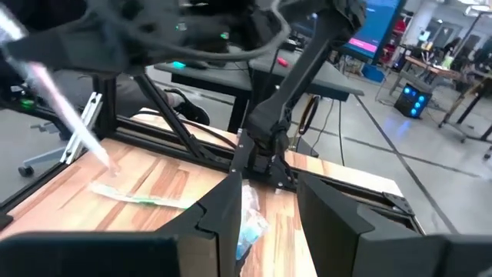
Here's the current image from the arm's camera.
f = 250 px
The wrapped toothbrush at x=138, y=197 is located 40.6 cm from the end effector's fingertips.
